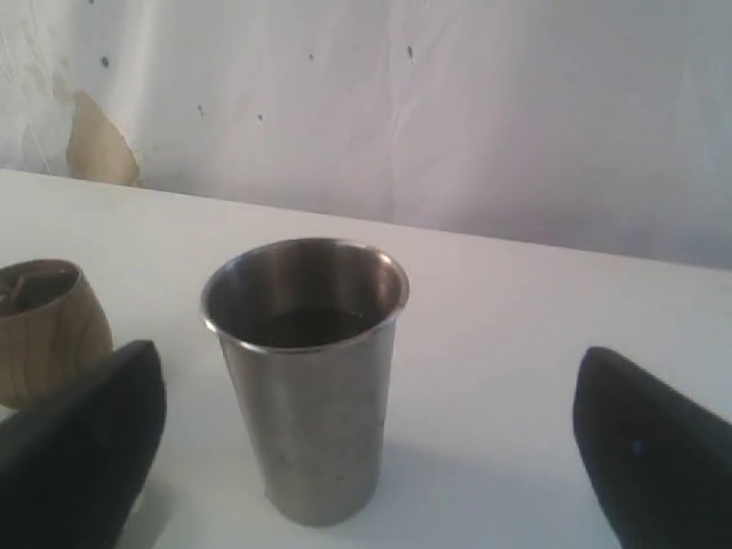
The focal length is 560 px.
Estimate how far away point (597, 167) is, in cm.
55.3
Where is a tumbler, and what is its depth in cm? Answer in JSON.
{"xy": [307, 379], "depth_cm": 21.6}
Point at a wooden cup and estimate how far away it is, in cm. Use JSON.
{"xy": [47, 326], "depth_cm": 33.5}
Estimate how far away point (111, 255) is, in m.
0.56
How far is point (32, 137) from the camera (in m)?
0.81
